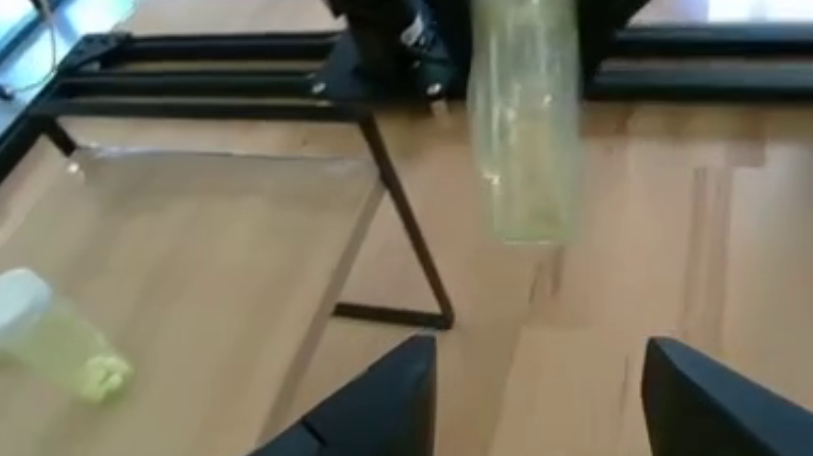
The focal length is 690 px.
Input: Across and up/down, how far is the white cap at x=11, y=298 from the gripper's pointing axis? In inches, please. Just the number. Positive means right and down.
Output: [-6.7, 1.5]
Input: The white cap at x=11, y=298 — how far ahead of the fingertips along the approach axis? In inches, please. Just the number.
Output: 4.7
